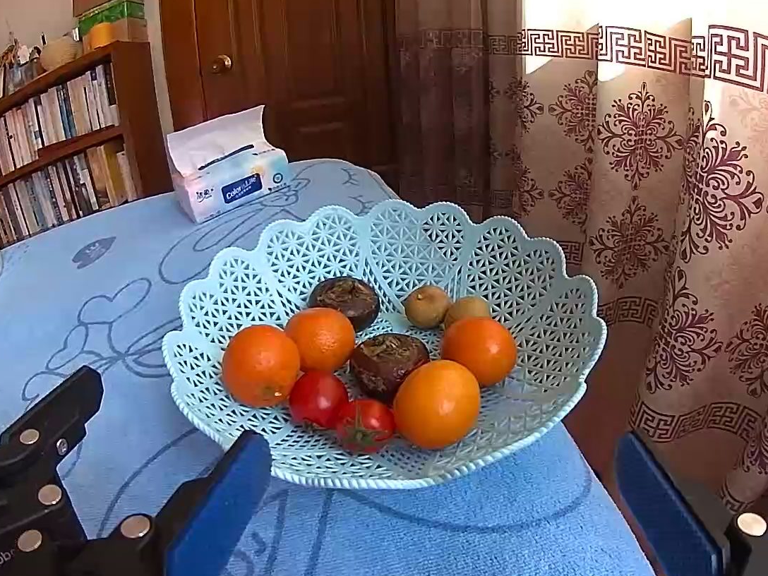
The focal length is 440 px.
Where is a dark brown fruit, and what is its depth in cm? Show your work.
Position in the image: (387, 358)
Edge pixels: (361, 388), (408, 335)
Span in the image = sqrt((408 - 361)^2 + (388 - 335)^2) = 71 px
Physical span ≈ 3.6 cm
Distance from the camera = focal length * physical span / span in the image = 440 * 3.6 / 71 = 22.3 cm
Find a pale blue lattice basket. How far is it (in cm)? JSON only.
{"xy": [399, 247], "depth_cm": 29.4}
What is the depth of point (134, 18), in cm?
85.8
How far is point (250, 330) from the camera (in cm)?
18.8
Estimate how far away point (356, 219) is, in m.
0.289
